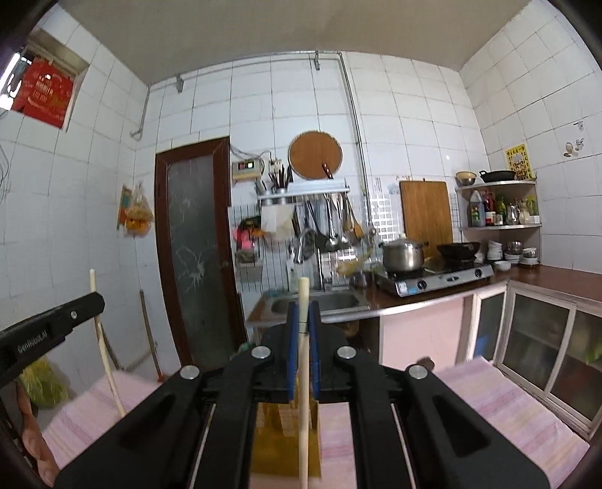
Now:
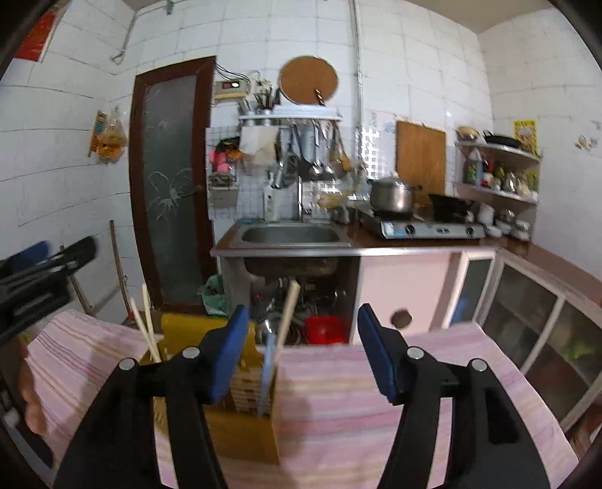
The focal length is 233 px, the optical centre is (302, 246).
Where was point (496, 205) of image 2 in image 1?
[502, 239]
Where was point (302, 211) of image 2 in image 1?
[323, 280]
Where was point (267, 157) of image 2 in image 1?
[287, 234]
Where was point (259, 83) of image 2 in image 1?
[271, 162]
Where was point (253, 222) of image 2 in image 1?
[279, 293]
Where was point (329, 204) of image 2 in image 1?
[347, 271]
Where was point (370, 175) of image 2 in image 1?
[381, 238]
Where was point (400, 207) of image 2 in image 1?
[411, 266]
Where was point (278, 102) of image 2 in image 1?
[291, 180]
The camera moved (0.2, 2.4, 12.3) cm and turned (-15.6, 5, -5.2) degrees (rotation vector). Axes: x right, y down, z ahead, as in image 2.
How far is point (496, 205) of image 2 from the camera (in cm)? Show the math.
Same point in image 1: (502, 239)
Lens distortion: too large to triangulate
Estimated depth ~ 138.1 cm
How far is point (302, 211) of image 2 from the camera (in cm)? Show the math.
Same point in image 1: (323, 280)
Lens distortion: small
With the camera's turn undone = (323, 280) rotated by (15.6, -5, 5.2) degrees = (302, 217)
Disparity in y = 217 - 211 = 6 px, too small to triangulate
Estimated depth ~ 135.6 cm
